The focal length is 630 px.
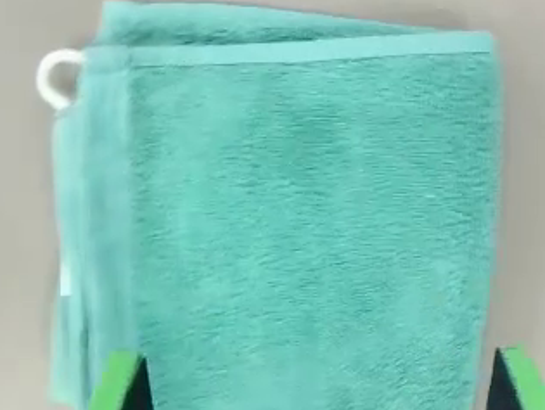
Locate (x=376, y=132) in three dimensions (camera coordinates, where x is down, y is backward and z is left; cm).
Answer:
(-2.7, -23.3, -3.9)

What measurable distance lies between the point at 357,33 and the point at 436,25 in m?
0.03

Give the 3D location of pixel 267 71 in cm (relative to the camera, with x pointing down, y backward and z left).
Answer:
(-5.1, -23.9, 0.2)

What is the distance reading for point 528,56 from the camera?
245 mm

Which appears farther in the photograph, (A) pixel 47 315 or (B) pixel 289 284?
(A) pixel 47 315

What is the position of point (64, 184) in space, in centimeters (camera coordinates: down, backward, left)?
(-0.8, -24.4, 8.3)

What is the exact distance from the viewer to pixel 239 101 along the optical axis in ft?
0.79

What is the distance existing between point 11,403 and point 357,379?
174 mm

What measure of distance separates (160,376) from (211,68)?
123mm

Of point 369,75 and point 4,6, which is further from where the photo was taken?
point 4,6

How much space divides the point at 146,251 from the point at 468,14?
0.16 m

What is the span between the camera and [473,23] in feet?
0.81

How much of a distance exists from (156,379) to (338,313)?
0.08m

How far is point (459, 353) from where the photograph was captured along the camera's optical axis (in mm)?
237

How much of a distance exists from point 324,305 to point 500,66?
0.12 meters

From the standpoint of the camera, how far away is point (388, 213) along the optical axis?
237mm

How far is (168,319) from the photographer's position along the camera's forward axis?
0.24 m

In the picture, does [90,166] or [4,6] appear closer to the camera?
[90,166]

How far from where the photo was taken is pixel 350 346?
0.792 feet

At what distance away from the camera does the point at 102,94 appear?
24.2 cm

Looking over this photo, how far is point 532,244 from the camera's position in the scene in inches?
10.02
